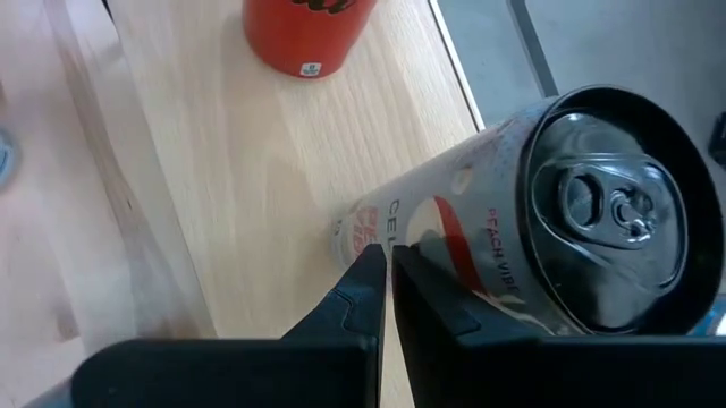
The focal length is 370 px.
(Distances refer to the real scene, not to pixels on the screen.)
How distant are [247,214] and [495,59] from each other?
1471 millimetres

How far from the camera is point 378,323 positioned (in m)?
0.063

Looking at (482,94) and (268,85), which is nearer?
(268,85)

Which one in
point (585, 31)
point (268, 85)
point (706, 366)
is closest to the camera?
point (706, 366)

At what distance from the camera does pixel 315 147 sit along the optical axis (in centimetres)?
21.8

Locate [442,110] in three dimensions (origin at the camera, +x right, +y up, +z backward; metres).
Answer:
(0.056, 0.061, -0.249)

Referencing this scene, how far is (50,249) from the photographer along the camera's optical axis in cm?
20.9

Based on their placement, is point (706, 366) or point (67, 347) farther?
point (67, 347)

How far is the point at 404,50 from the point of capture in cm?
24.8

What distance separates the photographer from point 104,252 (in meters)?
0.217

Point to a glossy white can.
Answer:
[533,228]

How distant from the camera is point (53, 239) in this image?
8.28 inches

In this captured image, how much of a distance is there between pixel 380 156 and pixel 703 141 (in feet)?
7.252

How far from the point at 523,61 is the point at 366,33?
1.462 meters

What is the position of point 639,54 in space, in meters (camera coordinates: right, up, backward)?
(1.292, 0.674, -1.682)

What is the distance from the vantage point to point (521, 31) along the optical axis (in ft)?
4.901

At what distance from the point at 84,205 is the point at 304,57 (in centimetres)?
15.8

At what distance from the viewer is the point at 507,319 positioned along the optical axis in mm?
64
